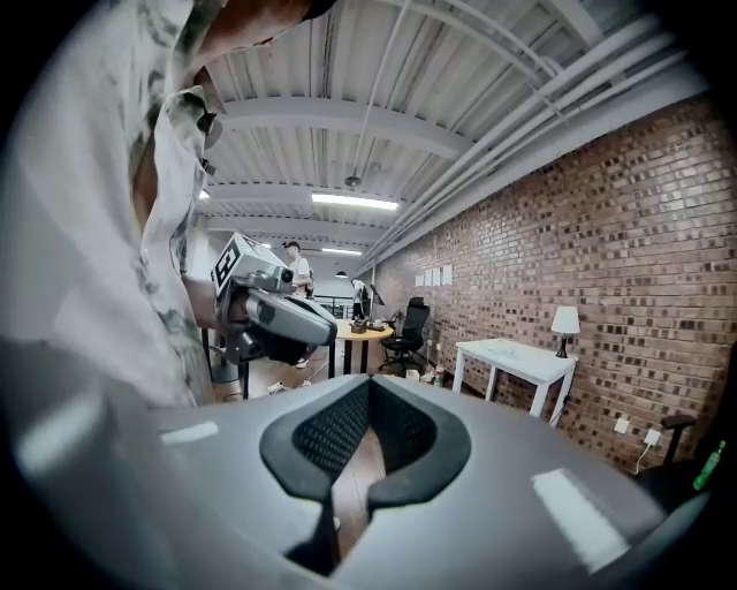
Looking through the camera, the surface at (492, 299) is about 1.60 m away.
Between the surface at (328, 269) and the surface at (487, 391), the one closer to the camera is the surface at (487, 391).
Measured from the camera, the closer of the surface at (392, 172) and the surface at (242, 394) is the surface at (242, 394).
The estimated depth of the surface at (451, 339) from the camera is 2.20 m.
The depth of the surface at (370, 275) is 5.47 m.
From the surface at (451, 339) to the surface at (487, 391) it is 0.85 m.
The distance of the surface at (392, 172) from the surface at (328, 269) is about 3.49 m.
